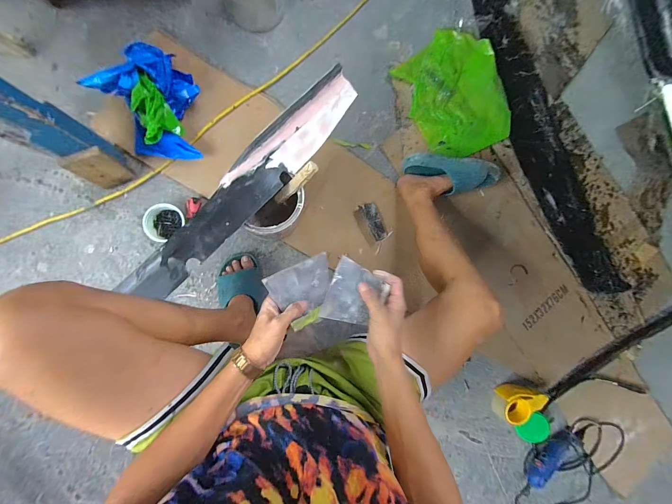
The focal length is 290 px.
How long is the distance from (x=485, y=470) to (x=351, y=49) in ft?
4.35

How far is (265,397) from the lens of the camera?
1.511ft

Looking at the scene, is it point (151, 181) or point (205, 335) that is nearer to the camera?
point (205, 335)

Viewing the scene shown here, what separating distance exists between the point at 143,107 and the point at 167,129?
65mm

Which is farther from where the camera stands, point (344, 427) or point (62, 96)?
point (62, 96)

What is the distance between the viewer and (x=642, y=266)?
3.239ft

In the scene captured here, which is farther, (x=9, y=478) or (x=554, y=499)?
(x=554, y=499)

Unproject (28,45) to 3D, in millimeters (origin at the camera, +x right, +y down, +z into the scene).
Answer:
(-776, -522, 729)

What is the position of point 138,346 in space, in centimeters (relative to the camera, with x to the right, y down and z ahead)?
(-27.2, 13.1, 39.8)

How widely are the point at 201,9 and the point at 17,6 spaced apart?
431mm

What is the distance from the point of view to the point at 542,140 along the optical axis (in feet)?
3.16

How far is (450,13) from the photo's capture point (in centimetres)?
91.9

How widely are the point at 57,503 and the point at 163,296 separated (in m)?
0.67

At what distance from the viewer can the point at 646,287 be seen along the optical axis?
980 millimetres

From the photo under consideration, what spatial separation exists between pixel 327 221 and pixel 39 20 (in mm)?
891

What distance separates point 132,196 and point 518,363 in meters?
1.20

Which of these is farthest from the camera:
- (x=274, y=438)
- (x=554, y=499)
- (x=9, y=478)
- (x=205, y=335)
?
(x=554, y=499)

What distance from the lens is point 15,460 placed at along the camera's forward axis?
694mm

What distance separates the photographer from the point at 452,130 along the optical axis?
89.4 cm

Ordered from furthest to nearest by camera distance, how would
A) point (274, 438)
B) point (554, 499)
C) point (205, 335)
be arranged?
point (554, 499)
point (205, 335)
point (274, 438)

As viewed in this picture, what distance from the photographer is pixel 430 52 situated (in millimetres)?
895

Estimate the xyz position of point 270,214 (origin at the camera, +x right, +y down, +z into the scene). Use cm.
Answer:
(-17.6, -10.1, 77.3)

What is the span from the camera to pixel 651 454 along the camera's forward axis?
97.6cm
